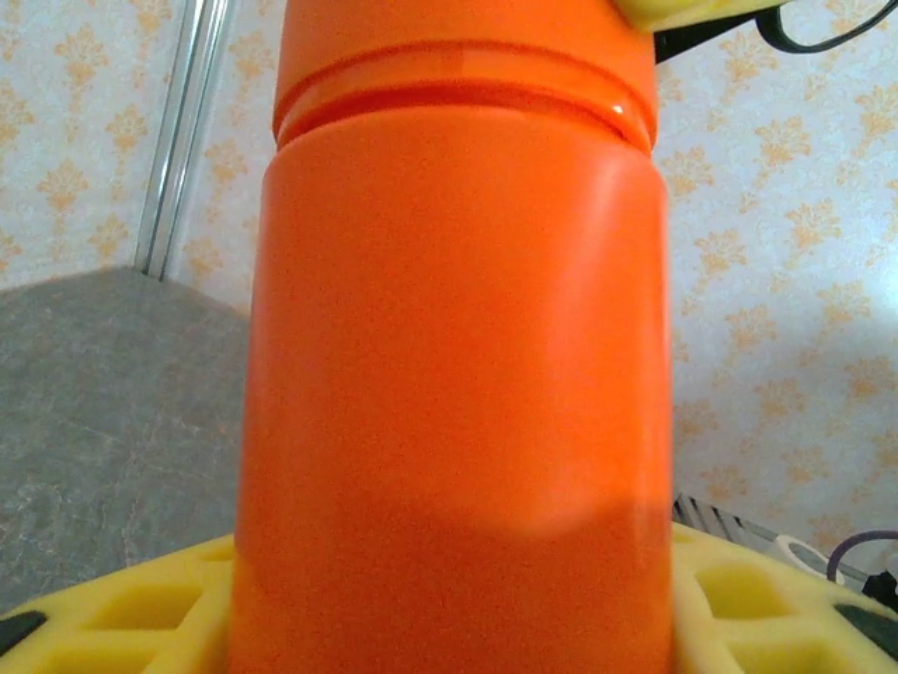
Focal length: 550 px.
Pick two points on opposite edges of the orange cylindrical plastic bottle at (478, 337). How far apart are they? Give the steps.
Physical size ~ 4.4 cm
Edge pixels: (251, 337), (664, 337)
Size in the image = 664 - 251 = 413 px
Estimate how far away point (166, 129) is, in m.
0.637
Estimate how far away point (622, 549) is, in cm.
5.2
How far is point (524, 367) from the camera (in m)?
0.050
